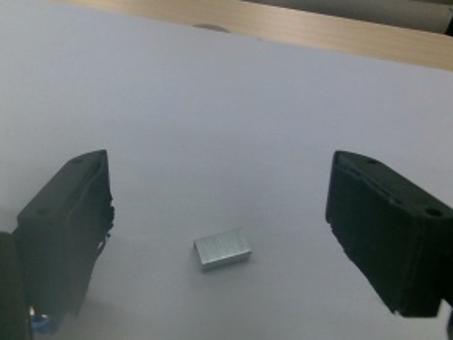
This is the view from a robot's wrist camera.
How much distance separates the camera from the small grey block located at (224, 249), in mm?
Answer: 156 mm
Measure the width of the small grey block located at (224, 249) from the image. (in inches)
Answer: 0.5 in
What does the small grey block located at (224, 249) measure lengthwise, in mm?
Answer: 23 mm
